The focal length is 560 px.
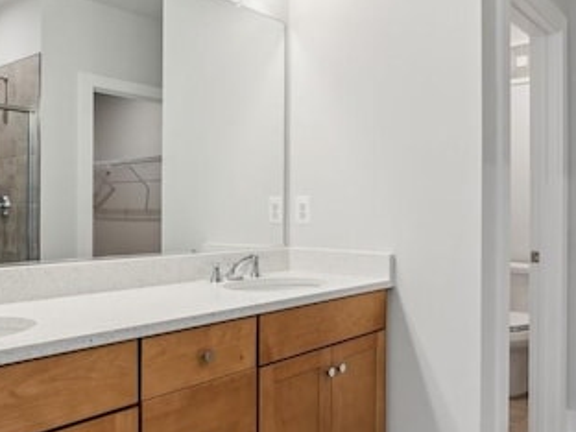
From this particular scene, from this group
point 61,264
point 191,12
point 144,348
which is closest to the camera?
point 144,348

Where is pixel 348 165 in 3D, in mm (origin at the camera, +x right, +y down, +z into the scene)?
(242, -197, 2160)

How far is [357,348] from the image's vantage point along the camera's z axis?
1879 mm

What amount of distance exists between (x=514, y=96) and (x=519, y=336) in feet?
5.56

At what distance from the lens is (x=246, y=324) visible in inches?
59.0

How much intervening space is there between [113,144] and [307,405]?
103 cm

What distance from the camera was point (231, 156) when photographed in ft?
7.46

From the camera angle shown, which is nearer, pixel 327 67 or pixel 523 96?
pixel 327 67

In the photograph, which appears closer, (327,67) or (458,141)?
(458,141)

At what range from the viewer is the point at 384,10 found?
205 centimetres

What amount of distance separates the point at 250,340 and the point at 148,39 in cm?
111

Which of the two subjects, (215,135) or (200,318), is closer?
(200,318)

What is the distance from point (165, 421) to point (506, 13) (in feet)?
5.53

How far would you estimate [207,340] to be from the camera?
1.40 meters

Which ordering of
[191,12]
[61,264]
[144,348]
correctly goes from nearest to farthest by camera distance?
[144,348], [61,264], [191,12]

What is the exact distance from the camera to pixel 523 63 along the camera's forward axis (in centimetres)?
372

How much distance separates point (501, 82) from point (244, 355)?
1256 millimetres

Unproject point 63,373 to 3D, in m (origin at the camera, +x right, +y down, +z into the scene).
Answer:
(-0.43, 0.31, 1.15)

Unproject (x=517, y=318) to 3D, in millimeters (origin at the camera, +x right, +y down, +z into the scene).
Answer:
(1469, 652, 3391)

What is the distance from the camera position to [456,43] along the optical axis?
1.84 metres

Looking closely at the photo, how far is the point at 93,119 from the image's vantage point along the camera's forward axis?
1.85 metres

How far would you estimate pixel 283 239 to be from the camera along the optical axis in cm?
237

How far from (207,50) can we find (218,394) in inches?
52.1
